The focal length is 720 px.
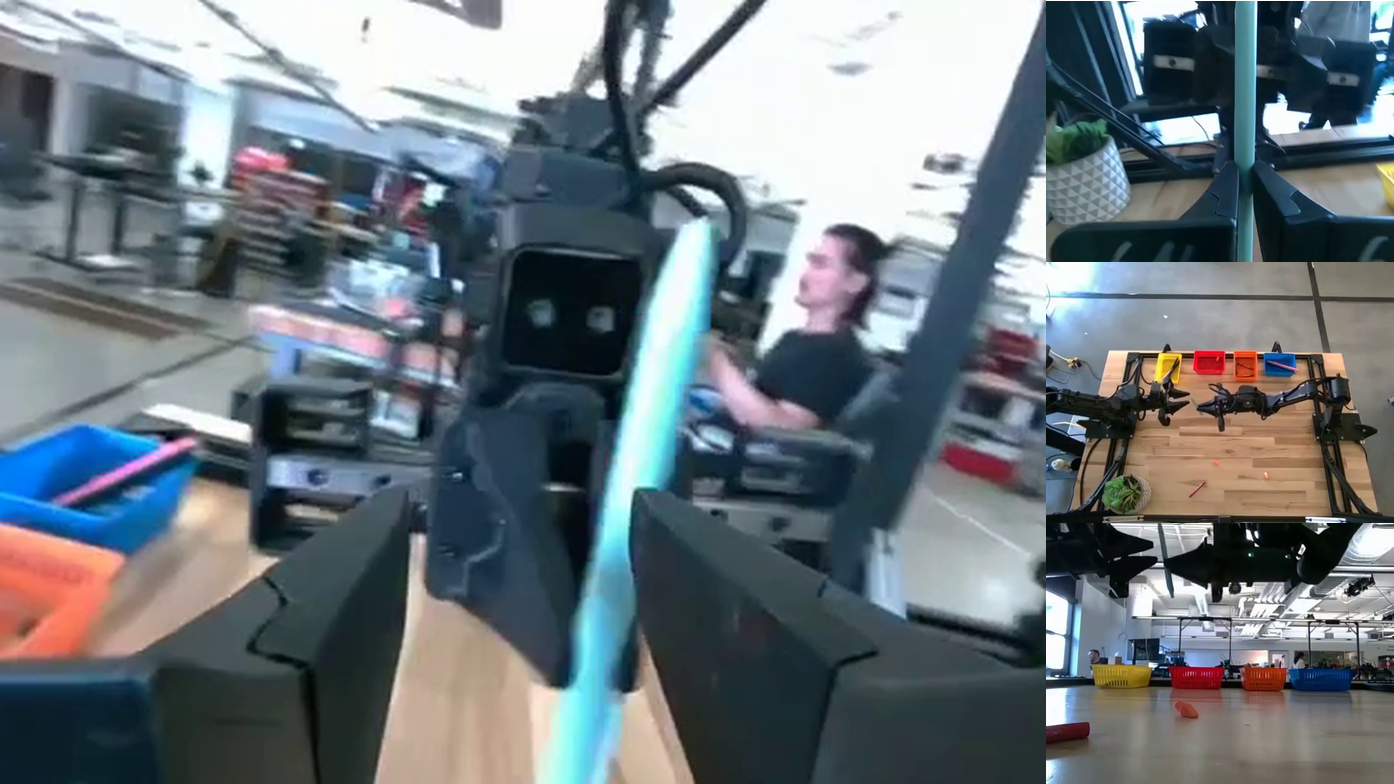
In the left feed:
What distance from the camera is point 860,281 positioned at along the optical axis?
6.662 ft

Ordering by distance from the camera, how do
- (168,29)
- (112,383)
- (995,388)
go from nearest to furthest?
1. (112,383)
2. (168,29)
3. (995,388)

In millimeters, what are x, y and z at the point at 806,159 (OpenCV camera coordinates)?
(1594, -1315, 4189)

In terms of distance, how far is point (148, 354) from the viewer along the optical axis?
146.46 inches

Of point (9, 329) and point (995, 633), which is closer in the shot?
point (995, 633)

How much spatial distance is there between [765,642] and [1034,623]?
2.922 feet

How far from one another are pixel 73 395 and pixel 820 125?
4063 millimetres

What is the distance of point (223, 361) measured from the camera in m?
3.856

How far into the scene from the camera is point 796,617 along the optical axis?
2.68 inches

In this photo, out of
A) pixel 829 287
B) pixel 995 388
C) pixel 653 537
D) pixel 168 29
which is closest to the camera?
pixel 653 537

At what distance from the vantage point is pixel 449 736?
426 millimetres

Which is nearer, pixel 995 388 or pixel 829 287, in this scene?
pixel 829 287

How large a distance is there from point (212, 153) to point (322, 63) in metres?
0.956

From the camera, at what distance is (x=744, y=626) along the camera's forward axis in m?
0.073

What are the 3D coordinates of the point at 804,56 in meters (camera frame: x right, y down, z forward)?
(1.528, -1.827, 4.041)

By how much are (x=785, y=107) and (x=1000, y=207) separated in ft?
12.906

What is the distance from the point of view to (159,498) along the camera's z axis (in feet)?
1.747

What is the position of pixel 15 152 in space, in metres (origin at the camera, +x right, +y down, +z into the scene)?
(-3.389, -1.602, 4.517)

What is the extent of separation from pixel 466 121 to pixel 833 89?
2.139 metres

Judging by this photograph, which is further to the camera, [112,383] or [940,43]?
[940,43]

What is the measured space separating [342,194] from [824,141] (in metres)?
2.945

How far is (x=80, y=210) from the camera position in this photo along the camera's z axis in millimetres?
4657

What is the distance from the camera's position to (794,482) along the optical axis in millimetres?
217
